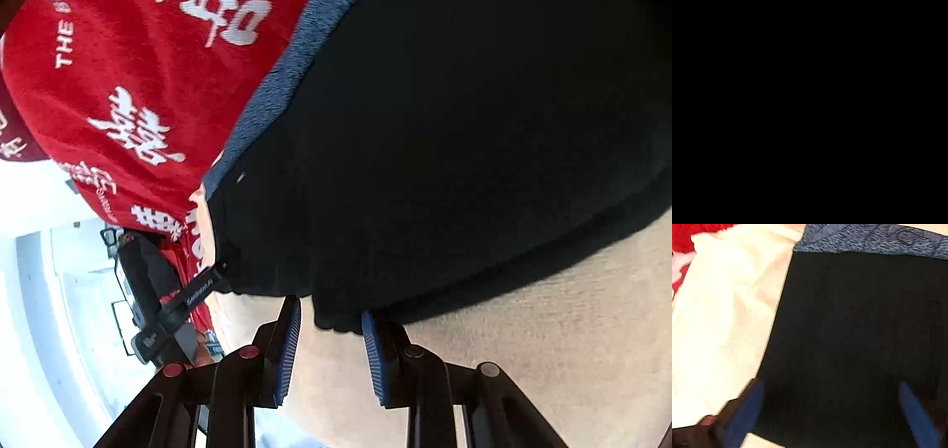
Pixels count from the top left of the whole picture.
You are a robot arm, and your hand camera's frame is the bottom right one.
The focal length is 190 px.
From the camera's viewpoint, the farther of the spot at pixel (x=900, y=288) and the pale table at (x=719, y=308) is the pale table at (x=719, y=308).
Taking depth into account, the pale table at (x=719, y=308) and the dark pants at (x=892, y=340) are 0.151 m apart.
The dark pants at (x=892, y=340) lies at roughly 0.104 m from the camera.
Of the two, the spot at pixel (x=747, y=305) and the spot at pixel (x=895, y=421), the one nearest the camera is the spot at pixel (x=895, y=421).
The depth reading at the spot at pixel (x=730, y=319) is 0.159 m.
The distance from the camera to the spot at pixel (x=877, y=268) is 0.124 m.
